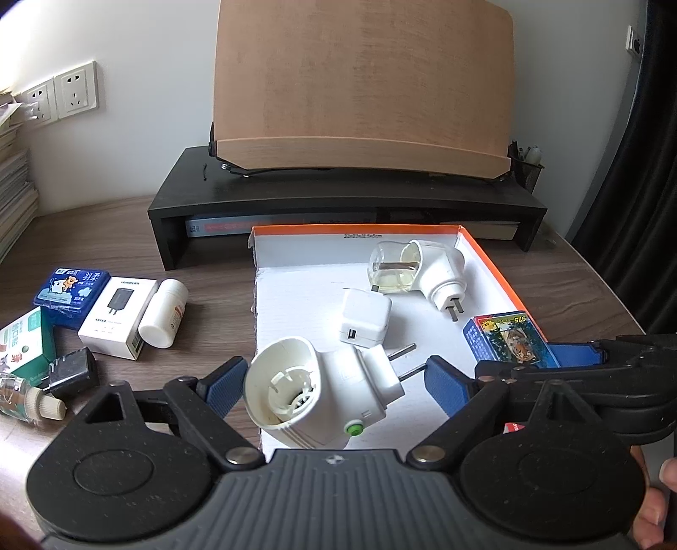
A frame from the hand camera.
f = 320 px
**Question:** How far does the camera sit from the white plug-in vaporizer at (322, 389)?
**Answer:** 4.6 in.

**Question:** How far does the camera sit from the point at (579, 149)?
**Answer:** 21.2 in.

**Question:** How far does the camera sit from the point at (323, 205)?
**Answer:** 11.8 in.

**Question:** How far does the camera sit from the point at (350, 244)?
**Answer:** 12.6 in.

**Question:** How far does the camera sit from the point at (250, 69)?
**Answer:** 10.5 in.

**Question:** How far does the camera sit from the point at (445, 121)?
**Answer:** 13.3 in.

**Question:** What's the depth of the point at (235, 251) in this frame?
**Answer:** 13.4 in.

